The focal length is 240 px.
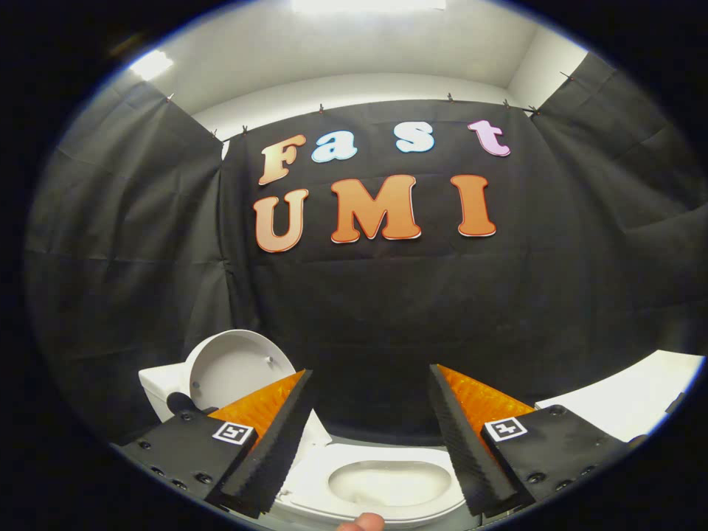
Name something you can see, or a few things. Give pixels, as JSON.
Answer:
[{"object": "seat", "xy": [311, 479]}, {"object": "tank", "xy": [154, 386]}, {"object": "open bowl", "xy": [387, 483]}]

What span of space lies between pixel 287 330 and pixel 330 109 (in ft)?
4.792

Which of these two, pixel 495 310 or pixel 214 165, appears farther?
pixel 214 165

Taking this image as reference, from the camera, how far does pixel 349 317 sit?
104.2cm

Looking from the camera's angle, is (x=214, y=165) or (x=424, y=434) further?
(x=214, y=165)

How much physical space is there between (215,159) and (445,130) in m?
1.328

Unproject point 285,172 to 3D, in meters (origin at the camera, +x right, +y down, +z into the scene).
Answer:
(-0.378, -0.570, 1.178)

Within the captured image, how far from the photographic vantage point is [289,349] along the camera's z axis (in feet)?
3.699

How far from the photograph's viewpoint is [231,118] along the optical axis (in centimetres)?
154.2

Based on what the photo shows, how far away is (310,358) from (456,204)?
106.5 cm

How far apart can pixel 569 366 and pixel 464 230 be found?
95.1cm

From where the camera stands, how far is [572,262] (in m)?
0.759

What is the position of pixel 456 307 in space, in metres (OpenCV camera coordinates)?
(0.420, 0.200, 0.921)

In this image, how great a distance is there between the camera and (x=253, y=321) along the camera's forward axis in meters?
1.196

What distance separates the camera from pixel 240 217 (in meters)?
1.224

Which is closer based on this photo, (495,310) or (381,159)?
(495,310)

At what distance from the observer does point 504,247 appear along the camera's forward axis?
2.859 ft

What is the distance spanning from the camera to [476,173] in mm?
928
